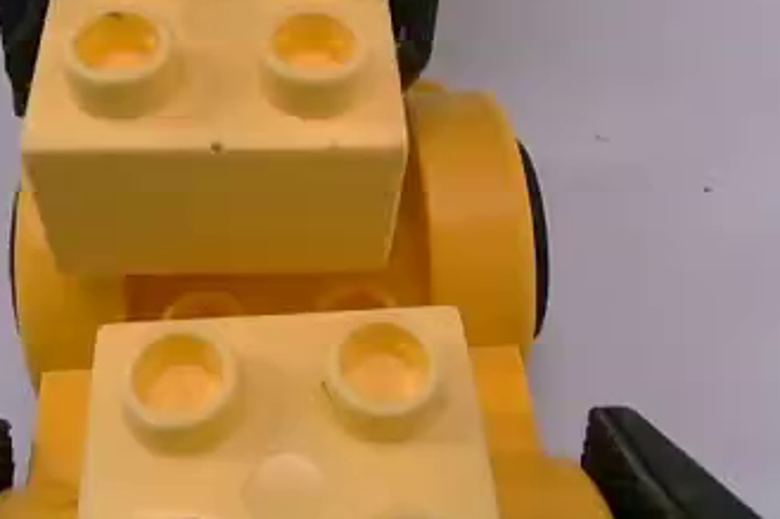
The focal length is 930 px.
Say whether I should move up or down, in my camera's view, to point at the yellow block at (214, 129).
Aiming the end effector at the yellow block at (214, 129) requires, in the camera image, a move up.
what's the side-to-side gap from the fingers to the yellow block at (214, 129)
Measured sideways from the fingers, the position of the yellow block at (214, 129) is 0.9 centimetres left.
